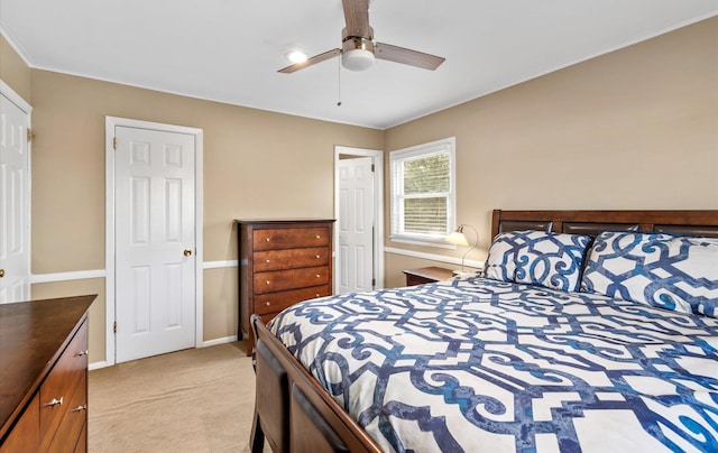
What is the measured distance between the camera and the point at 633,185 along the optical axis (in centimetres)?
234

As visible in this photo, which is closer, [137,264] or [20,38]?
[20,38]

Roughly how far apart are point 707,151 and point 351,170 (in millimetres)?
3448

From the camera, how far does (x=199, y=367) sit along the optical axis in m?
3.02

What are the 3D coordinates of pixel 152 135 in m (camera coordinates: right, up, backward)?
(-1.93, 0.85, -3.19)

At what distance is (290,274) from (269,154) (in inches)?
54.8

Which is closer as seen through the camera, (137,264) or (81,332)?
(81,332)

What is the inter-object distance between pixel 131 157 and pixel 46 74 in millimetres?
831

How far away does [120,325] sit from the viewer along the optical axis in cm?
307

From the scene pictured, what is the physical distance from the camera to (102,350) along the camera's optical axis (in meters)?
3.00

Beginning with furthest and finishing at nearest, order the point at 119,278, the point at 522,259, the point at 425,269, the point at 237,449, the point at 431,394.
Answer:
the point at 425,269 > the point at 119,278 > the point at 522,259 > the point at 237,449 > the point at 431,394

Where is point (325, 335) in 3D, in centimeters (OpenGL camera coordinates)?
(-14, -46, -142)

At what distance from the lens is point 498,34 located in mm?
2246

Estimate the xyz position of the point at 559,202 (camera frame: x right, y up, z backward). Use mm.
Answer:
(1619, 195, -2762)

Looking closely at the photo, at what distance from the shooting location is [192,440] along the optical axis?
2.05 meters

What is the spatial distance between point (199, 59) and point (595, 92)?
299 cm

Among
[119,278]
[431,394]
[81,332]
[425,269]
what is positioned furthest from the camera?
[425,269]

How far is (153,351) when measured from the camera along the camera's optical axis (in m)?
3.23

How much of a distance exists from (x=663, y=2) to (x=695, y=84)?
0.54 metres

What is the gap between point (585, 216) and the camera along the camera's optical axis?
255 cm

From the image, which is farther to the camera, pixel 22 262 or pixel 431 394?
pixel 22 262

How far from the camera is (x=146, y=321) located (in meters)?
3.19

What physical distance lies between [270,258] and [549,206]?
254cm
